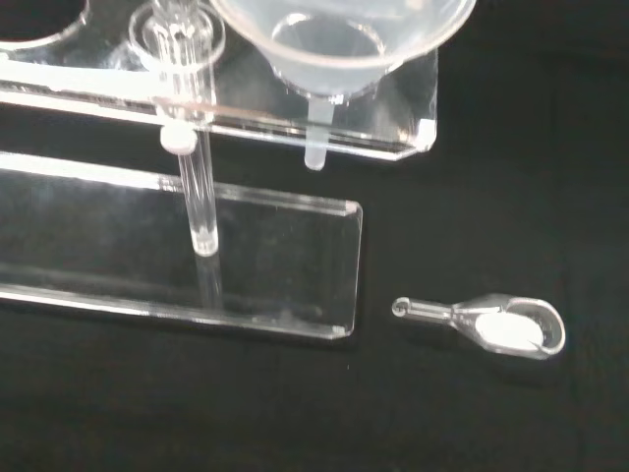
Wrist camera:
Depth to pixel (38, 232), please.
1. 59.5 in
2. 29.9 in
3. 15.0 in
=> 3
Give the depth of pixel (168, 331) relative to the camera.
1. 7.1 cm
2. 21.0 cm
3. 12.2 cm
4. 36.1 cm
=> 4
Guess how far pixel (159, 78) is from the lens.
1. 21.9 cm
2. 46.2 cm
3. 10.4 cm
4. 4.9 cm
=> 1
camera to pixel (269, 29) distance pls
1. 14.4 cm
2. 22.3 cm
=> 2
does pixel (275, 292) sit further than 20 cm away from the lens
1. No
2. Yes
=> 2
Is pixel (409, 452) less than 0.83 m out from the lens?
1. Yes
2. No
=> 1
